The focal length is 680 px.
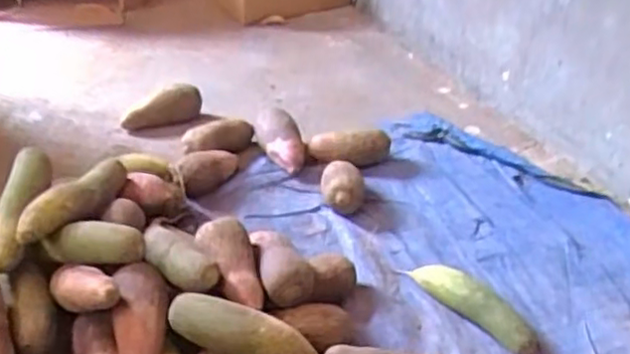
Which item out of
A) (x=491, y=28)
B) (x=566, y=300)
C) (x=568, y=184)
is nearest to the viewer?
(x=566, y=300)

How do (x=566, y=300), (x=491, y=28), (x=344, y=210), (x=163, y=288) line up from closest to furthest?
(x=163, y=288)
(x=566, y=300)
(x=344, y=210)
(x=491, y=28)

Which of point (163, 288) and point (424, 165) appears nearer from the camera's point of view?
point (163, 288)

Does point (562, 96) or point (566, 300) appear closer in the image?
point (566, 300)

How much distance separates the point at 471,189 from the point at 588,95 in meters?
0.264

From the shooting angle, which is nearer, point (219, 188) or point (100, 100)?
point (219, 188)

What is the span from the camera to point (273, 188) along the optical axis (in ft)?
3.807

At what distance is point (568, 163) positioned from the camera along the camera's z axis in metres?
1.243

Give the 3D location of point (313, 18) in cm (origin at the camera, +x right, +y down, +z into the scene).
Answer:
(-0.4, -40.8, 174.9)

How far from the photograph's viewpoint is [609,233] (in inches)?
43.61

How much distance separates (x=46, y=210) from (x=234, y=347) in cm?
28.4

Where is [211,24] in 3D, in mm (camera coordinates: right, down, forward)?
(-238, -350, 1560)

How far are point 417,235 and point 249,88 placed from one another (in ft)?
1.739

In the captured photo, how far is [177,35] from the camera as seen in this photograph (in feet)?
5.060

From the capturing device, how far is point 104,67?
1426 mm

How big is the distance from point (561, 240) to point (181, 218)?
0.611 meters

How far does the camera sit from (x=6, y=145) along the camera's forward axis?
114.9 cm

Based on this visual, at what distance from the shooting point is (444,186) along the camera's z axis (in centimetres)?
120.6

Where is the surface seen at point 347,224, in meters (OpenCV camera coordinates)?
(0.053, 0.077, 1.102)

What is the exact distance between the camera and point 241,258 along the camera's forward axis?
87.8 centimetres

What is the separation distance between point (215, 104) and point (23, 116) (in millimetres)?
388

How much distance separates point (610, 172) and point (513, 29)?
33.9cm

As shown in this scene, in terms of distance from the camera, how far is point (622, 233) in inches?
43.54
